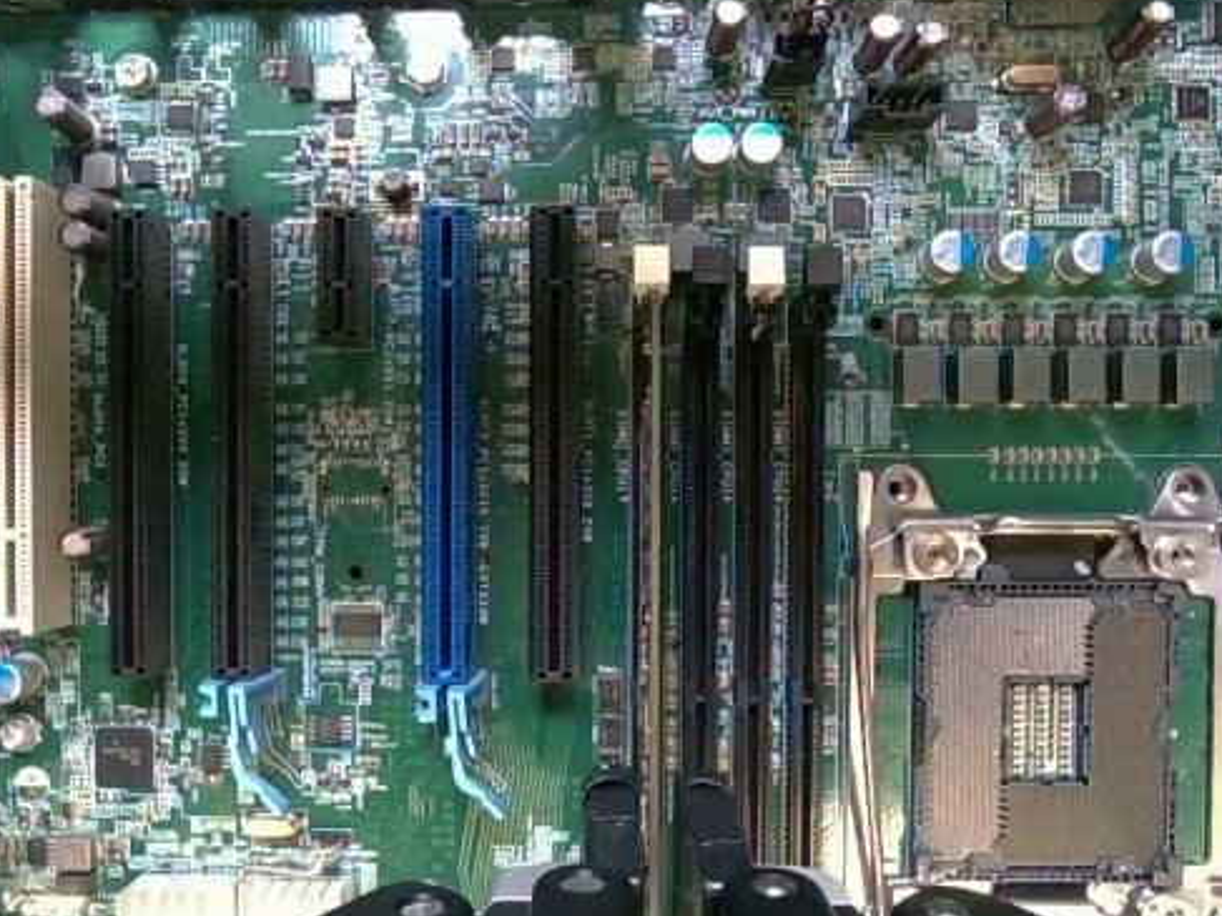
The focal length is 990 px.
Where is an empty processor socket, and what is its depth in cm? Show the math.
Pixel: (1037, 734)
Opposite edges: (1042, 880), (1045, 586)
Apparent span = √((1045 - 1042)² + (880 - 586)²) = 294 px
Real span ≈ 5.7 cm
Depth = focal length × real span / apparent span = 990 × 5.7 / 294 = 19.2 cm
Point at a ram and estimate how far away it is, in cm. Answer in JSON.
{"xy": [653, 656], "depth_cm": 19.1}
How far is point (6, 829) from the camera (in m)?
0.199
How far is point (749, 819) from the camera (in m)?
0.191
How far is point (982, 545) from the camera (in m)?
0.192
